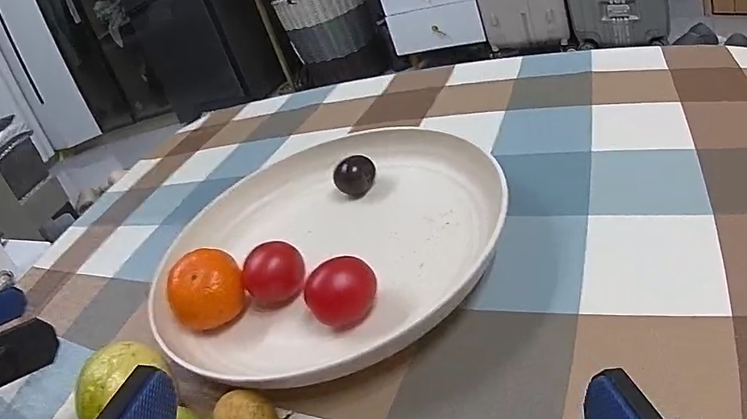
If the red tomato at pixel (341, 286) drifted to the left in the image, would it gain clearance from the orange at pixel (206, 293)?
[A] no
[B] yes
A
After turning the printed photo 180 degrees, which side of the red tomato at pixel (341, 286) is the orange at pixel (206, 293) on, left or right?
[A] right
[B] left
A
